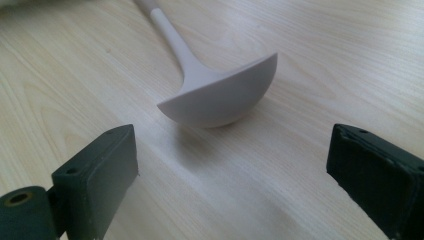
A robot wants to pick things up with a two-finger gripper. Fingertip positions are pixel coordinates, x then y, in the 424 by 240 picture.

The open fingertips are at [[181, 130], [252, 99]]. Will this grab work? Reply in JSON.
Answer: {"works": false, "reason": "finger_hits_object"}

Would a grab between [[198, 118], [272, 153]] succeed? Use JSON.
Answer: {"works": false, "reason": "finger_hits_object"}

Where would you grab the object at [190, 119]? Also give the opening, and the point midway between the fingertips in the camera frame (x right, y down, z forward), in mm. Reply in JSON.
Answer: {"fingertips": [[207, 80], [248, 150]], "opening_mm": 61, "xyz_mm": [9, -5, 144]}

